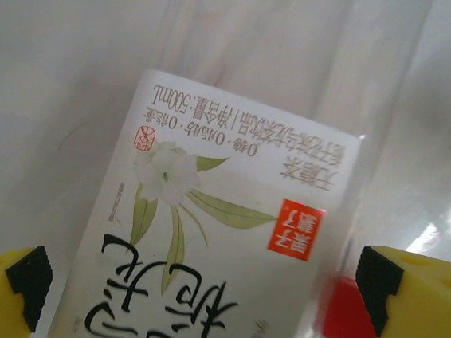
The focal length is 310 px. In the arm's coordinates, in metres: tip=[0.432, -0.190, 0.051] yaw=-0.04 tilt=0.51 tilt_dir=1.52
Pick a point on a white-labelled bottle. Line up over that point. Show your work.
White-labelled bottle: at (220, 234)
Going straight down, the gripper lands at: (201, 262)
Offset right in the picture ≈ 0.004 m
Offset up in the picture ≈ 0.013 m
Picture right, in the arm's axes = (cos(yaw), sin(yaw)) = (cos(-0.04), sin(-0.04)) = (0.999, -0.040)
Picture up, in the arm's axes = (-sin(yaw), cos(yaw)) = (0.040, 0.999)
Move = offset right · picture right + offset up · picture up = 0.004 · (0.999, -0.040) + 0.013 · (0.040, 0.999) = (0.005, 0.013) m
New position = tip + move = (0.432, -0.190) + (0.005, 0.013) = (0.437, -0.177) m
Length of the move = √(0.005² + 0.013²) = 0.014 m
Already lined up (within 0.02 m)? 0.014 < 0.02, so yes
